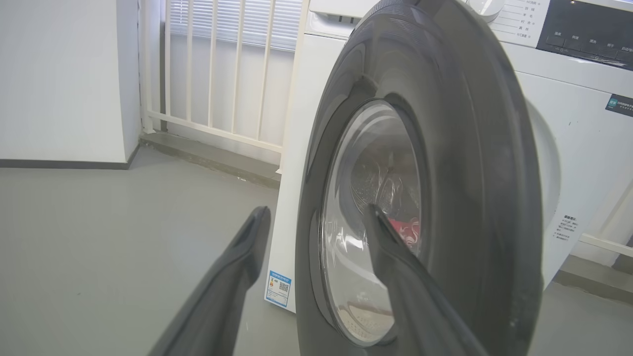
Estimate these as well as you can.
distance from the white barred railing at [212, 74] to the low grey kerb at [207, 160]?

It comes to 0.56 m.

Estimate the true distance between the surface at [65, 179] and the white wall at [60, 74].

0.55 m or so.

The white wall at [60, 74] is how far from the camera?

I'd estimate 1.17 m.

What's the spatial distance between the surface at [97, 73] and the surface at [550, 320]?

About 2.45 m apart.

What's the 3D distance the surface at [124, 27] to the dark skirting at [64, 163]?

The distance is about 0.85 m.

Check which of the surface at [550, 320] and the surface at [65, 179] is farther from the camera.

the surface at [65, 179]

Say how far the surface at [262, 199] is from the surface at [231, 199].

Roughly 0.17 m in a straight line.

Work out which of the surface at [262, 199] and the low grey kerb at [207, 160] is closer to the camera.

Pretty sure it's the surface at [262, 199].

